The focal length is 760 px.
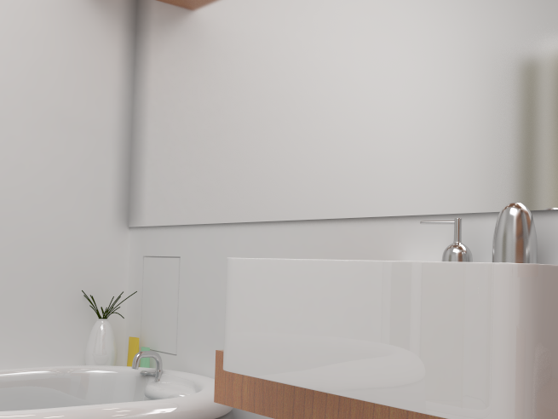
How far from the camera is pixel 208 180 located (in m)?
2.44

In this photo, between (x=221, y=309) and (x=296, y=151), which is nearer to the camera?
(x=296, y=151)

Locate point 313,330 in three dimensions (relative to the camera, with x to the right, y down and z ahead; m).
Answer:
(0.06, 0.20, 1.26)

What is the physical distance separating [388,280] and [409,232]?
688 millimetres

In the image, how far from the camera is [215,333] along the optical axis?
2360 millimetres

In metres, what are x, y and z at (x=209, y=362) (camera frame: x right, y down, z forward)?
(-0.22, 0.48, 2.37)

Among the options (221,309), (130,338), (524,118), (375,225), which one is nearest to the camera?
(524,118)

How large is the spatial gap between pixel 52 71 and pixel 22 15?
21 centimetres

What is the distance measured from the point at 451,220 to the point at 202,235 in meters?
0.96

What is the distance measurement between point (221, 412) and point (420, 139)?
0.86m

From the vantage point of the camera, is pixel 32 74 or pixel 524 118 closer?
pixel 524 118

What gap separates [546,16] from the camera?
1.60m

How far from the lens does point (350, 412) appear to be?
4.73ft

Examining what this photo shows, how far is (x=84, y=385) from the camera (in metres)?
2.37

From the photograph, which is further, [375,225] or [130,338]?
[130,338]

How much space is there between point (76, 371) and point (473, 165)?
141 centimetres

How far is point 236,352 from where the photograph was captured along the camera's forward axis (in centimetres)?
141

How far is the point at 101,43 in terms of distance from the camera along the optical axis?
2757mm

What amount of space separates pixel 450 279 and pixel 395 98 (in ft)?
2.91

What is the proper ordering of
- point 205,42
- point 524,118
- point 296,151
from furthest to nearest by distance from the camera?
point 205,42
point 296,151
point 524,118

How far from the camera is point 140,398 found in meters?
2.36

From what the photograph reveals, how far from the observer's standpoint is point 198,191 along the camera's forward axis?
247cm

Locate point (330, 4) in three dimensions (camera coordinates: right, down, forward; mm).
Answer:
(138, -551, 2074)
